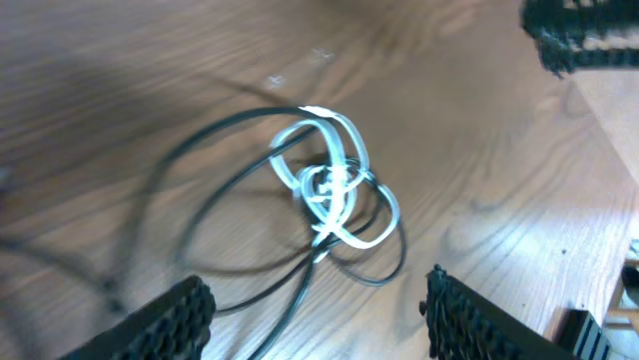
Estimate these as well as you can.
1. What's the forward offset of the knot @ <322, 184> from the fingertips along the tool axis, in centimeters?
18.0 centimeters
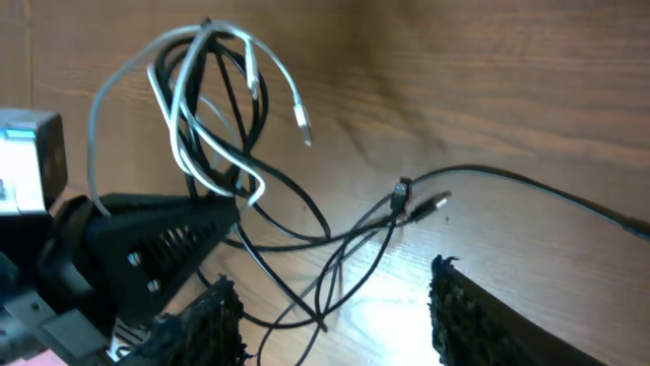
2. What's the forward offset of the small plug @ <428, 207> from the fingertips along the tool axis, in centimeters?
24.0 centimeters
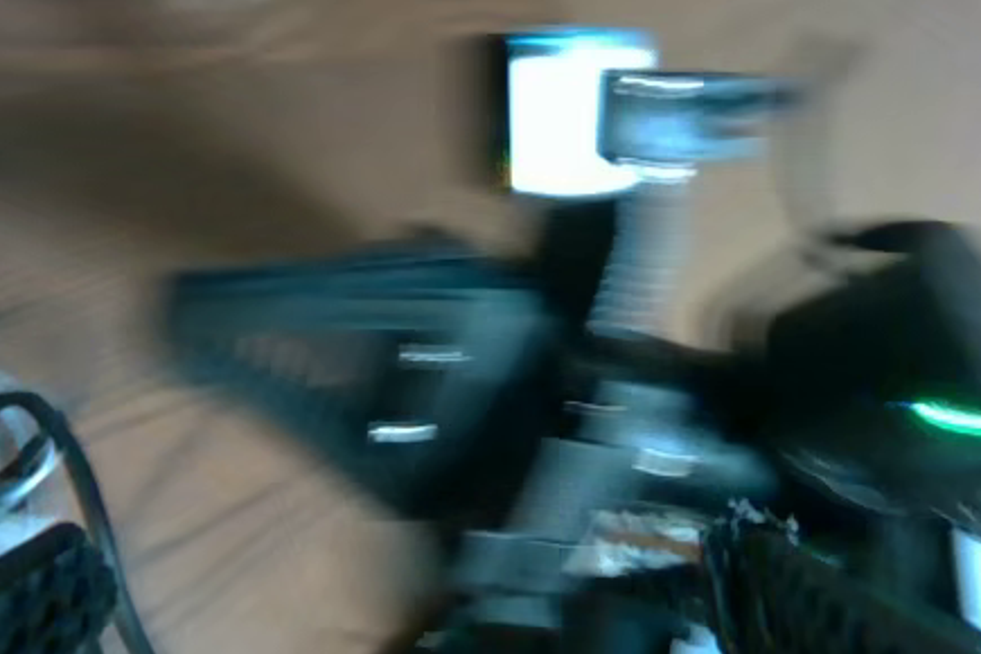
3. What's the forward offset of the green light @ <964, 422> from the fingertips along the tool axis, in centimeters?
6.9 centimeters
